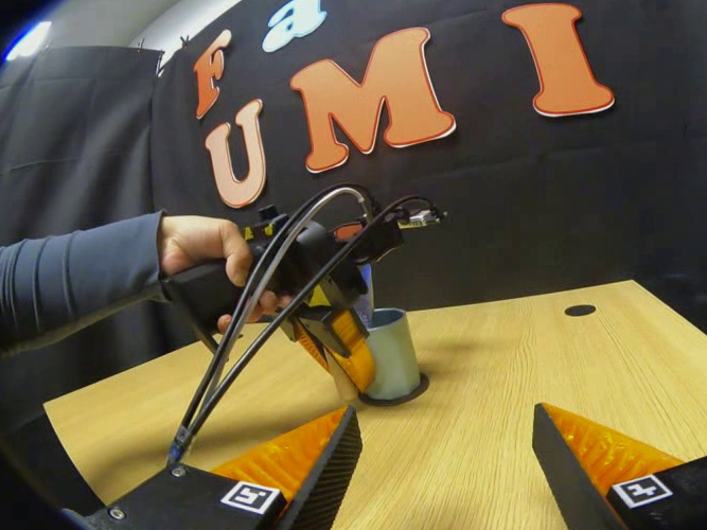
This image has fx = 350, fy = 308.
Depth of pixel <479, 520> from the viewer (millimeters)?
Roughly 152 mm.

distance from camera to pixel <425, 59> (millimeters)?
Around 563 mm.

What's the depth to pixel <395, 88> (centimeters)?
Approximately 61.3 cm.

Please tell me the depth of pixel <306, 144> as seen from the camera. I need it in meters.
Close to 0.768 m.

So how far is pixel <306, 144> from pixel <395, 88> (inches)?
10.2 in or so.

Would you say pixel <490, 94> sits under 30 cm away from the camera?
nope

